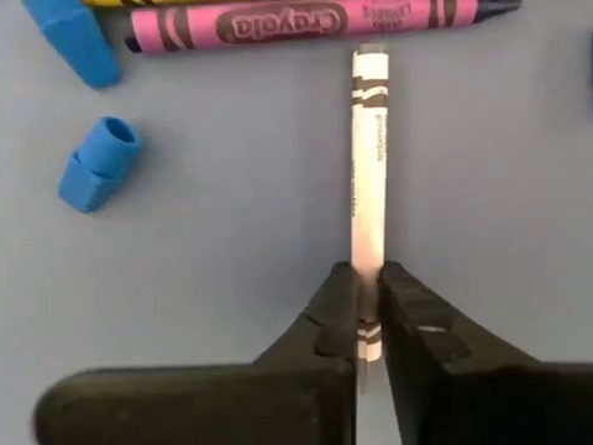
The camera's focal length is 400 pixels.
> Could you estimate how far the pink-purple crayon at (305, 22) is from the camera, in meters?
Roughly 0.092 meters
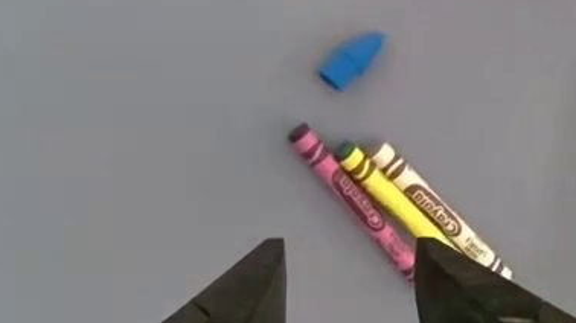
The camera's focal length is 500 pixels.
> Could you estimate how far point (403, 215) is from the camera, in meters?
Roughly 0.185 meters
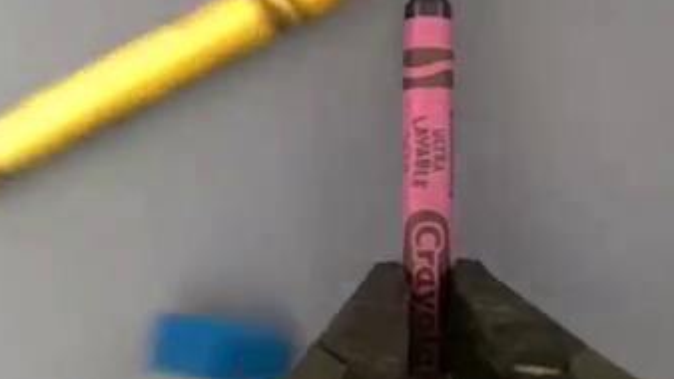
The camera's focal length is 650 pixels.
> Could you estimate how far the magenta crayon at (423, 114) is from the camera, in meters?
Roughly 0.103 meters
